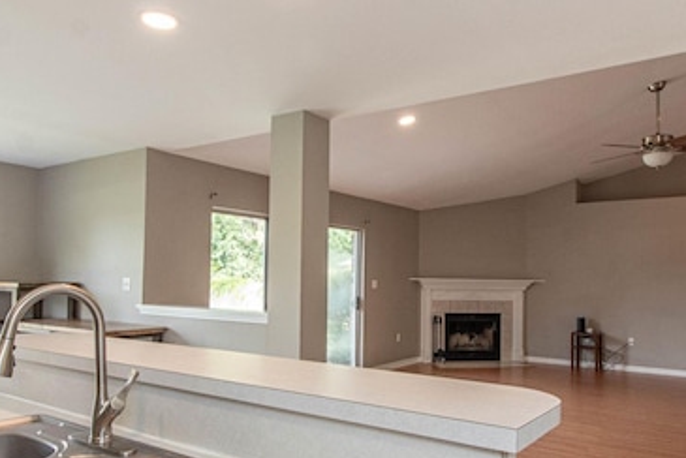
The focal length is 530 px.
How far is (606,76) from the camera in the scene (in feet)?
13.8

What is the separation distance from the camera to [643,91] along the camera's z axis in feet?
15.6

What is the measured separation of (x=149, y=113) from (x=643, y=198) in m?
6.85

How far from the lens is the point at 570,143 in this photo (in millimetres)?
5985

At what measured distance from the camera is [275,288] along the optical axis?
344 centimetres

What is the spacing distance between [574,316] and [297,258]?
587 centimetres

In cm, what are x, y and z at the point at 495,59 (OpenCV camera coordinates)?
(74, -81, 266)

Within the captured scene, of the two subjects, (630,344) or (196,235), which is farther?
(630,344)

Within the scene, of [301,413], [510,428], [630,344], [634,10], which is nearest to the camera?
[510,428]

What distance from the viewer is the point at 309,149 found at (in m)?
3.47

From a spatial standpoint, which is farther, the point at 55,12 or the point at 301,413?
the point at 55,12

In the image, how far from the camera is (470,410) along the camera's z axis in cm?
99

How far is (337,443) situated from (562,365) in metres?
7.55

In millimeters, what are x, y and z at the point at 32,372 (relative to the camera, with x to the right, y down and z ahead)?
(-1035, 486, 1765)

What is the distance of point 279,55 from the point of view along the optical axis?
8.69 feet

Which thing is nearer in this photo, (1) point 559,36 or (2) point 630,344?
(1) point 559,36

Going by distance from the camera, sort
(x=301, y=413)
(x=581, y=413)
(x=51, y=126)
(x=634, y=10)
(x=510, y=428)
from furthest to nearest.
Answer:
(x=581, y=413), (x=51, y=126), (x=634, y=10), (x=301, y=413), (x=510, y=428)

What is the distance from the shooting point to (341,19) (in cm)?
230

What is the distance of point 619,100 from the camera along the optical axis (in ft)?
16.0

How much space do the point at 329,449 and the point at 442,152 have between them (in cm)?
480

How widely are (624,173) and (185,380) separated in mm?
8104

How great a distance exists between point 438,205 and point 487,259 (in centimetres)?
117

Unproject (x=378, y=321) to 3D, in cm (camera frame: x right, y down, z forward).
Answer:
(50, 130, 723)
